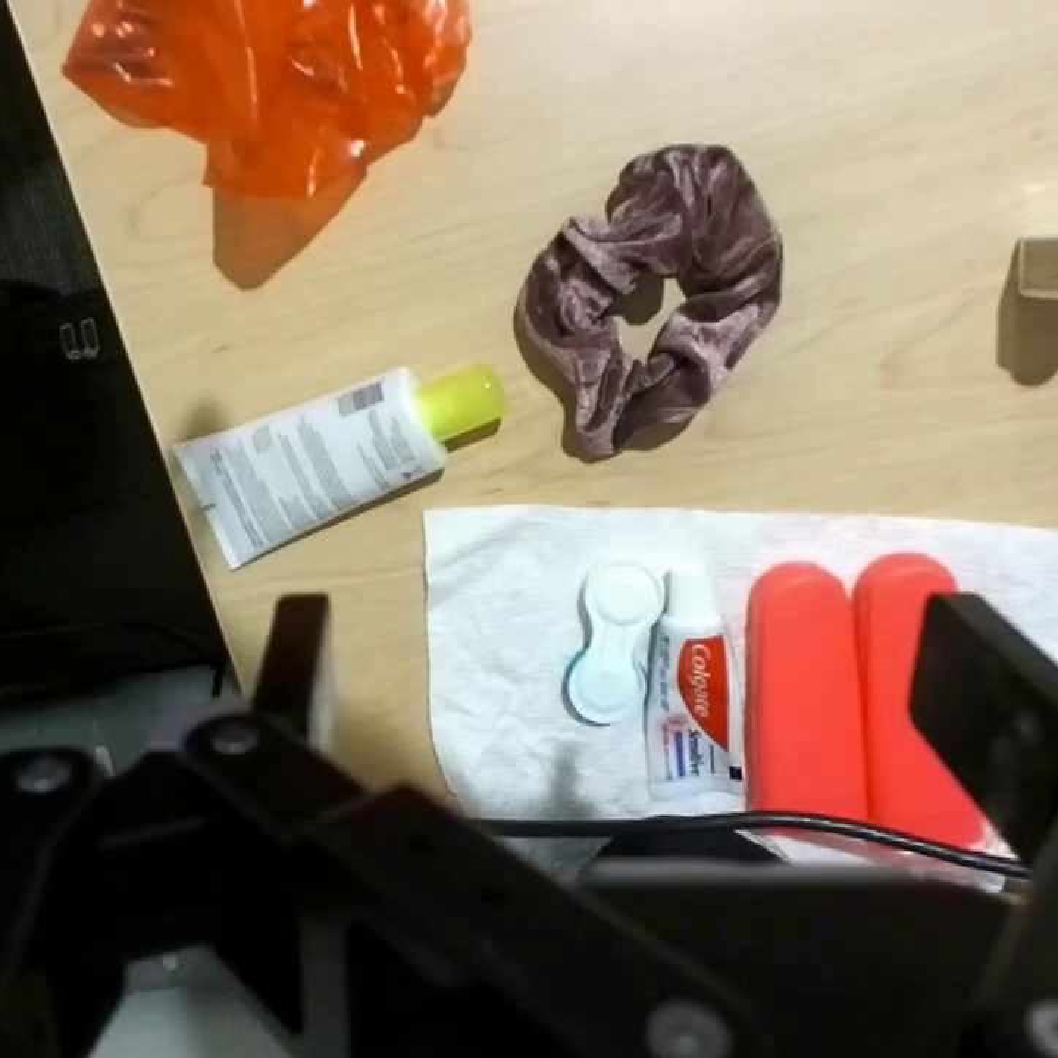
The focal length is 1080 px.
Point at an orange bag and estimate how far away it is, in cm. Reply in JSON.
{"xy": [300, 83], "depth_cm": 35.9}
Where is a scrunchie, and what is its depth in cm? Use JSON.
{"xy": [686, 229], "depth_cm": 36.1}
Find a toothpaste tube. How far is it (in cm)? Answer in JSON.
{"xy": [692, 754], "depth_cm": 43.2}
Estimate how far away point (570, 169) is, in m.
0.389
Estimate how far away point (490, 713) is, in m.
0.436
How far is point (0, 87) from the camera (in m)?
1.120
